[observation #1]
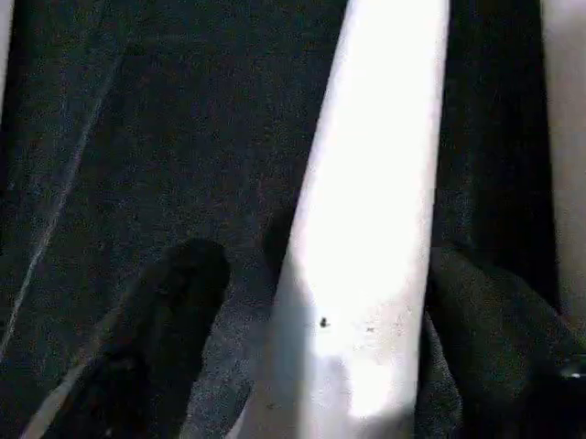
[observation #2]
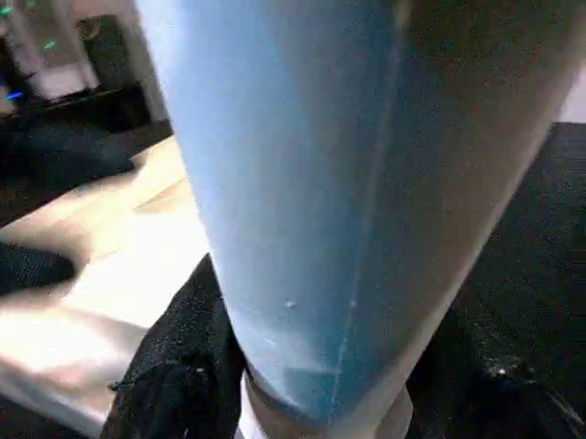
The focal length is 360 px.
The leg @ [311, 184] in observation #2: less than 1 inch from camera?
no
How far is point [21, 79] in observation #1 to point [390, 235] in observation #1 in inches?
approx. 7.6 inches
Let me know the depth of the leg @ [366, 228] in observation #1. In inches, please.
approx. 3.3 inches
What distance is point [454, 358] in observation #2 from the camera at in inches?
approx. 2.9 inches
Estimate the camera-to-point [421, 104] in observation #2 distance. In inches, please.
approx. 1.5 inches
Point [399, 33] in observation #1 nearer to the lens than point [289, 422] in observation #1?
no
